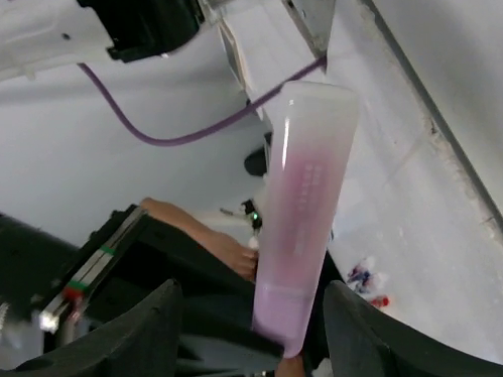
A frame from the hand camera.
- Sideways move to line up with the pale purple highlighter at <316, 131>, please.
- About 19 mm right, I think.
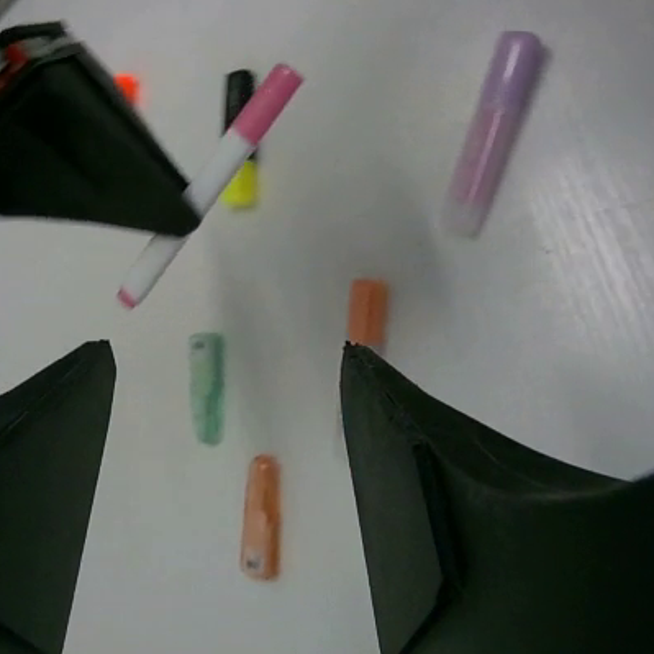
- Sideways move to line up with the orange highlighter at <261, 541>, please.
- About 15 mm right, I think.
